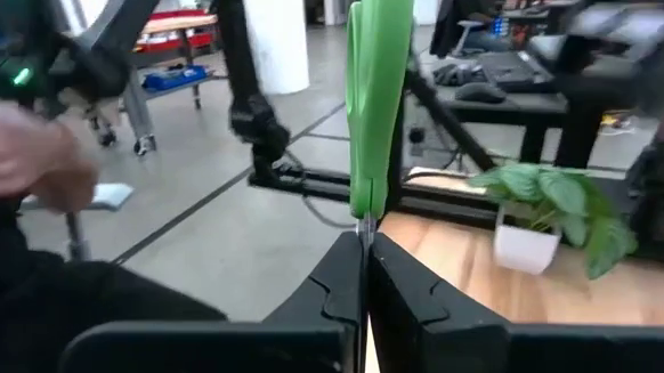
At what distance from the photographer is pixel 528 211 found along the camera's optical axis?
18.01 inches

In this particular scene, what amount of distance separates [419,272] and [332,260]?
0.76 inches

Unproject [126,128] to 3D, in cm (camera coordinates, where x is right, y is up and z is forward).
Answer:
(-225.5, 63.7, 402.3)

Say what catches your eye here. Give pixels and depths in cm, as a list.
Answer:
- plant [548,200]: 41.7 cm

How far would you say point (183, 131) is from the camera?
12.857ft

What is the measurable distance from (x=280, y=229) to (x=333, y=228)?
31.9cm

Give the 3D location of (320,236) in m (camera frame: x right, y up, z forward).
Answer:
(-0.069, -0.290, 2.148)

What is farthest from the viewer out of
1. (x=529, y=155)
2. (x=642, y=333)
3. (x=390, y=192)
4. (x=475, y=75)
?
(x=475, y=75)

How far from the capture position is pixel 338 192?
2.194ft

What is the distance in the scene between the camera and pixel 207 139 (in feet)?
12.036

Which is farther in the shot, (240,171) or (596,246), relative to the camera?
(240,171)

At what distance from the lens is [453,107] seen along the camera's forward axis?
937 mm

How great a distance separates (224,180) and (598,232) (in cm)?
265.9

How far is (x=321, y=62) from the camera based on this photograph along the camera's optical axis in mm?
5726

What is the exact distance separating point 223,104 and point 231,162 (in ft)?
6.184

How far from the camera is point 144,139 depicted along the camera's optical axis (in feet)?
10.761

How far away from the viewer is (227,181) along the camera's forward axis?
9.252 ft
